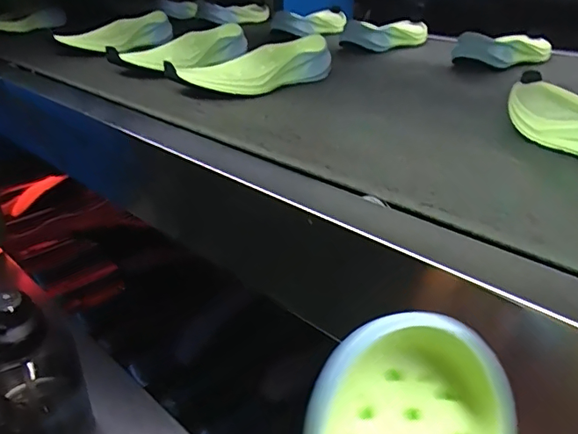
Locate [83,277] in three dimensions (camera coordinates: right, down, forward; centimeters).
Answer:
(-49.6, 14.6, 119.2)

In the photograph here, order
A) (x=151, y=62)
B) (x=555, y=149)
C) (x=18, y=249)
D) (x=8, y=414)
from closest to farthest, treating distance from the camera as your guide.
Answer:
(x=555, y=149)
(x=8, y=414)
(x=151, y=62)
(x=18, y=249)

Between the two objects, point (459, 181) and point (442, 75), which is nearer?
point (459, 181)

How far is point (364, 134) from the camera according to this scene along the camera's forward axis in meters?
0.49

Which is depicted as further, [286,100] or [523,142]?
[286,100]

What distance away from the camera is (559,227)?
31.8cm

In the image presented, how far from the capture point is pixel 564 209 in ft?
1.12

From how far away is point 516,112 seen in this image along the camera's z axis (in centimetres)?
49.1

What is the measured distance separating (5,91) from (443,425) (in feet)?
2.18

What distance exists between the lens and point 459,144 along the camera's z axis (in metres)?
0.47

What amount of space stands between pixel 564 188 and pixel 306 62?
0.39 metres

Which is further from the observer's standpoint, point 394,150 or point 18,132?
point 18,132

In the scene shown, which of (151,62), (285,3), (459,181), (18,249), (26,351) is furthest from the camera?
(285,3)

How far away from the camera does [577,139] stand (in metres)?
0.42

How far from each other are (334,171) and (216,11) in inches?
37.02

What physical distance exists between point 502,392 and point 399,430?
0.154 ft

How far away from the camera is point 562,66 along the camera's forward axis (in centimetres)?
84.7

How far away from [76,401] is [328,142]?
19.71 inches

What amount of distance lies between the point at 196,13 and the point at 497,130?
84.6 cm

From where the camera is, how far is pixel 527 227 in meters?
0.32

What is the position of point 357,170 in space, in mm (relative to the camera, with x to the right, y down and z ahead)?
(55, -37, 395)

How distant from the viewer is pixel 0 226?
1.18 meters

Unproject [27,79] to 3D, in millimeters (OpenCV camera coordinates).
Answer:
(-362, -191, 684)
